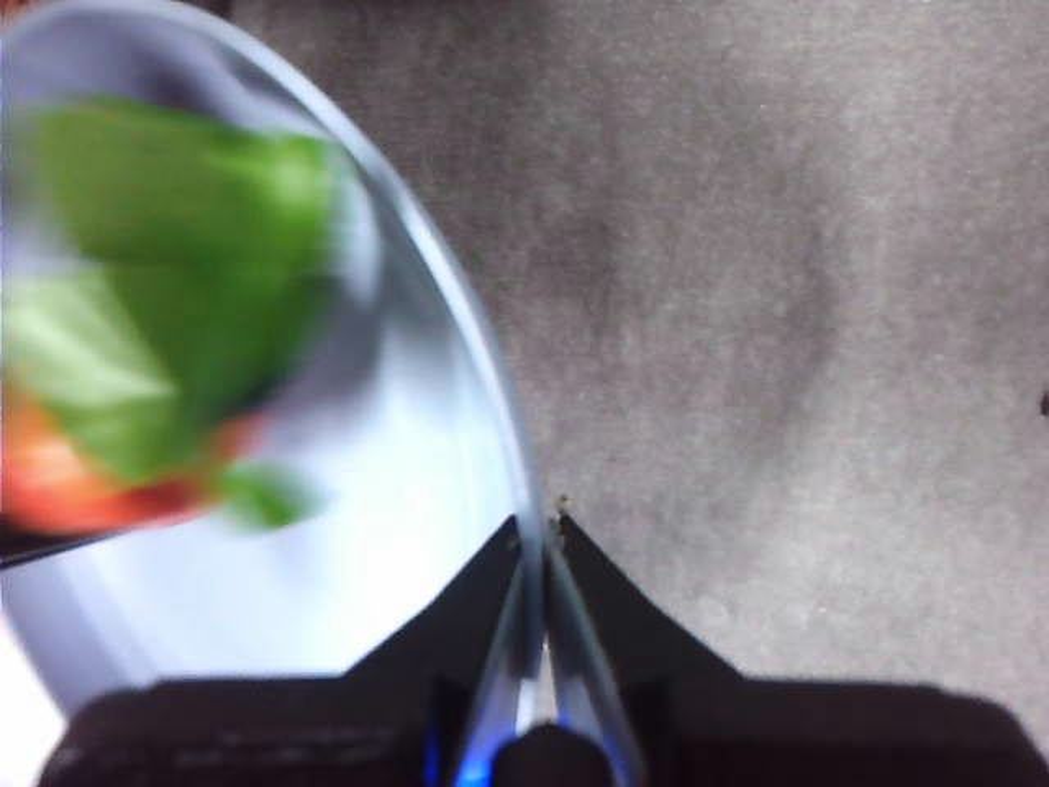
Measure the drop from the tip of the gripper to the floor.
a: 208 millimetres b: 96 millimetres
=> b
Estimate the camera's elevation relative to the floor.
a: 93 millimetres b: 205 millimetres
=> b
